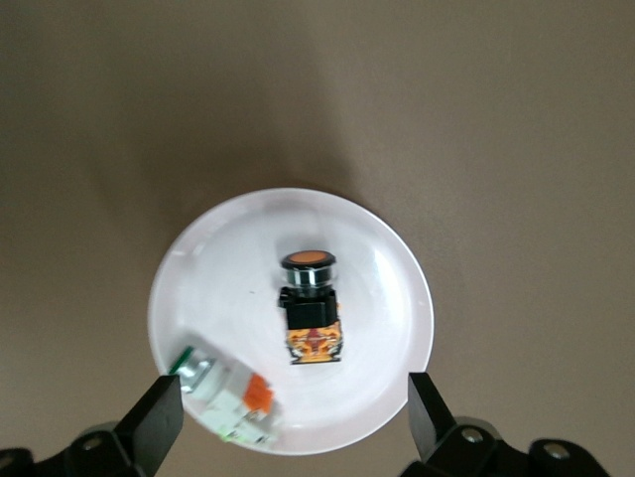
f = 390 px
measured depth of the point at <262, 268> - 25.8 cm.
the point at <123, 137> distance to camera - 24.4 cm.
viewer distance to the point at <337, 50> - 23.3 cm.
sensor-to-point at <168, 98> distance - 23.9 cm.
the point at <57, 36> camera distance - 23.3 cm.
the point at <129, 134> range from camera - 24.4 cm.
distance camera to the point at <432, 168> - 24.6 cm.
